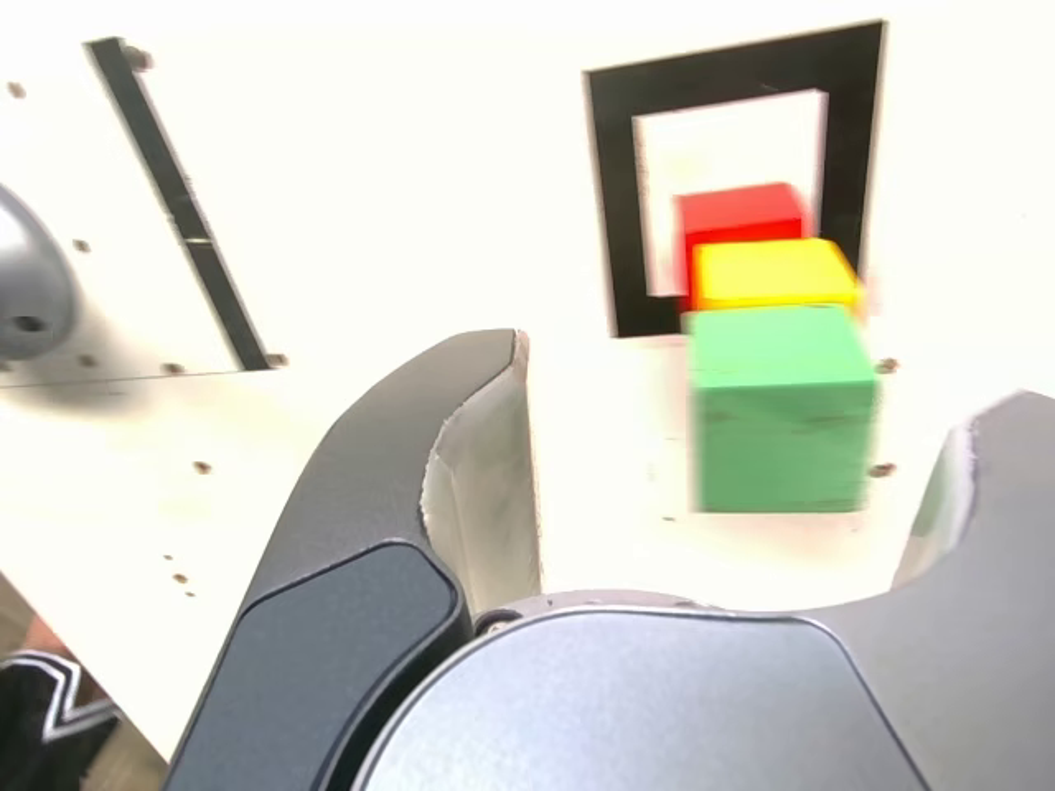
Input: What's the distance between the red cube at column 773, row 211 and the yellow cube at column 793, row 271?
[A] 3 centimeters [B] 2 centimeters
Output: [A] 3 centimeters
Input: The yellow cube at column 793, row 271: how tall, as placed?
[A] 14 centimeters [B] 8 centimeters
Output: [B] 8 centimeters
